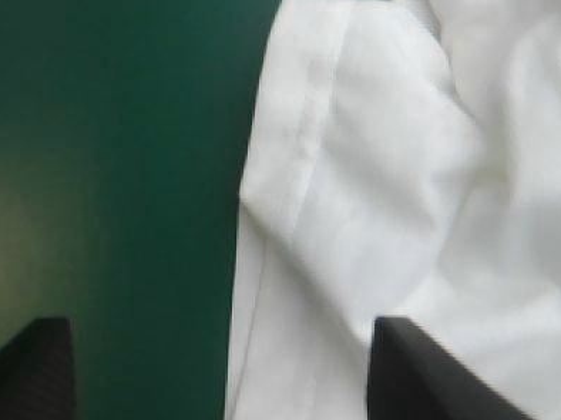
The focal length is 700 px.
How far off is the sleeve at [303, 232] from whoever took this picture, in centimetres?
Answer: 23.0 centimetres
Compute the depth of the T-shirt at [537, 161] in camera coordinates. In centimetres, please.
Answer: 21.5 centimetres
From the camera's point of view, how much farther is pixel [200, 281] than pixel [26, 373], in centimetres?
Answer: 14.4 centimetres
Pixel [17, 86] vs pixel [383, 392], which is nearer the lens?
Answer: Pixel [383, 392]
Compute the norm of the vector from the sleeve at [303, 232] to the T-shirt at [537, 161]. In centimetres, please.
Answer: 7.2 centimetres
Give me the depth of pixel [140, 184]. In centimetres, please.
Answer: 23.5 centimetres
